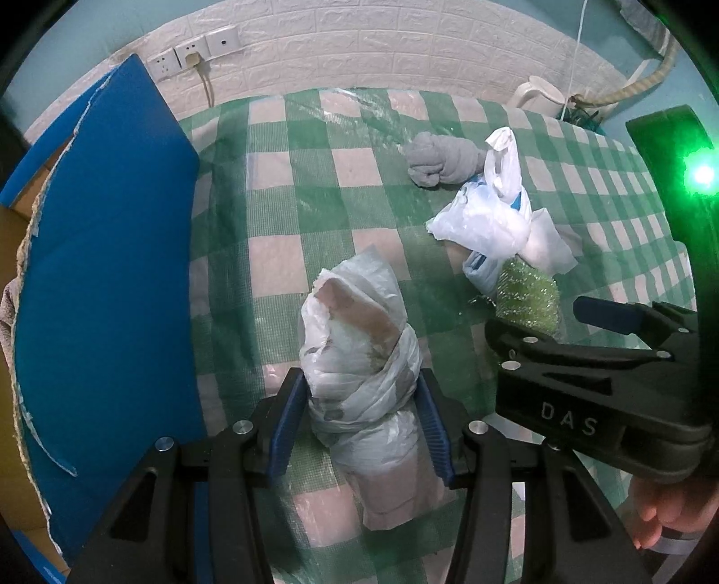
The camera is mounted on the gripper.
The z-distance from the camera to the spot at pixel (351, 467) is ten centimetres.
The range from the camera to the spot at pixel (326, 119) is eighteen centimetres.
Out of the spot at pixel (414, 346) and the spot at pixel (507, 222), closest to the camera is the spot at pixel (414, 346).
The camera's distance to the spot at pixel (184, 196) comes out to fifteen centimetres.
